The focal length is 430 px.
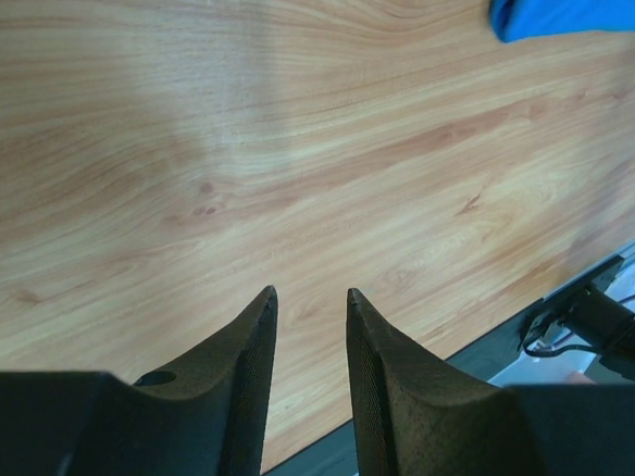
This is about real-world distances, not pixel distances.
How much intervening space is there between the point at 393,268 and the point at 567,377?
790mm

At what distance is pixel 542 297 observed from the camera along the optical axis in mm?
503

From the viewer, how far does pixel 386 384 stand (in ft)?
0.237

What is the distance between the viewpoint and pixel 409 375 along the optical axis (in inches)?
3.03

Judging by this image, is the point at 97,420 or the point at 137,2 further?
the point at 137,2

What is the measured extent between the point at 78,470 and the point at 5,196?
0.453 ft

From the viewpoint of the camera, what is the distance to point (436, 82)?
0.214 metres

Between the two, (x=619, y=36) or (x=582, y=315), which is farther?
(x=582, y=315)

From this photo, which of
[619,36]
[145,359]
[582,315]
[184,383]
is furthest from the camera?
[582,315]

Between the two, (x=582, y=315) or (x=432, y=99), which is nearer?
(x=432, y=99)

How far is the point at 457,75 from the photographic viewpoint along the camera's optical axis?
22.0cm

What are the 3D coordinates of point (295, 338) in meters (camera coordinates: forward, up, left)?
(0.269, -0.064, 0.014)

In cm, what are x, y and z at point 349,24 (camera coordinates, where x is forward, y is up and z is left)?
(17.0, 8.6, -1.3)

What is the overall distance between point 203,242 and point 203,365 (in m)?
0.113

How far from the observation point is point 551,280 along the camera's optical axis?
48.8 cm

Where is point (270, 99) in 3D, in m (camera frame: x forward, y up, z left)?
(0.169, 0.055, 0.019)

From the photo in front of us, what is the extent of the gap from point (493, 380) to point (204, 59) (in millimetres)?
556

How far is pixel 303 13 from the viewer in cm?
15.8

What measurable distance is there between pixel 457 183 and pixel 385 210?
5.9cm

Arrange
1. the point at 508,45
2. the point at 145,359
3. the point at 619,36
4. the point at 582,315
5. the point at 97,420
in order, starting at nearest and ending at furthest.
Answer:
the point at 97,420, the point at 145,359, the point at 508,45, the point at 619,36, the point at 582,315

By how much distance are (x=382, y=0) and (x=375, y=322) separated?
0.439 ft

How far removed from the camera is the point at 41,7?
11.6cm

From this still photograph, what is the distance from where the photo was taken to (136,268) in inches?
6.99
